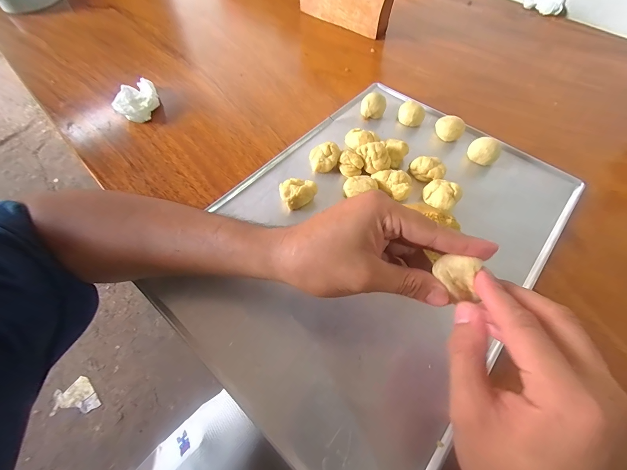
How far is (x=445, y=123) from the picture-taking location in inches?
15.50

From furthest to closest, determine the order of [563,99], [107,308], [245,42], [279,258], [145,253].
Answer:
[107,308]
[245,42]
[563,99]
[145,253]
[279,258]

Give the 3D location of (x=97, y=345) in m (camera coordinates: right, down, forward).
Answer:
(-0.761, 0.389, 1.003)

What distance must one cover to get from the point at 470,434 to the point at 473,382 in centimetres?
2.7

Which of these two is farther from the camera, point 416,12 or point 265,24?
point 265,24

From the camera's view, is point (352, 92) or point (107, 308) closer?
point (352, 92)

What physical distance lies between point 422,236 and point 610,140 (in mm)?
451

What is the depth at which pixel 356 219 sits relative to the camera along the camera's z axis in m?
0.193

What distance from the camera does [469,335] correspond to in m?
0.176

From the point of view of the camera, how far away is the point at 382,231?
0.638 ft

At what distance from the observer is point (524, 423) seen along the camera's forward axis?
0.471 ft

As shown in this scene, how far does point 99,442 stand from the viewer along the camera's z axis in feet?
2.816

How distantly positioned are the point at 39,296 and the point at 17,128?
237.6 cm

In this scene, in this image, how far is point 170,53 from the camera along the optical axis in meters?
0.523

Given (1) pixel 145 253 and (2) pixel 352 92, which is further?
(2) pixel 352 92

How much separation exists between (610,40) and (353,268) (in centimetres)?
79.1

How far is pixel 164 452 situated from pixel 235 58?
0.657 meters

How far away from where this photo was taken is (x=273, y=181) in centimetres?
36.6

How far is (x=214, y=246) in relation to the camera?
224mm

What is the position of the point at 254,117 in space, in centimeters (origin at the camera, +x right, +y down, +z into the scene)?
(-8.9, -17.6, 42.7)

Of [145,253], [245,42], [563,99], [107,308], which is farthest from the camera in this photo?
[107,308]

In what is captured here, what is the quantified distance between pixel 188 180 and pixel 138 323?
0.921 m

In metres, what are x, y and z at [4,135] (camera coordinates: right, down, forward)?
(-1.843, -0.594, 1.699)
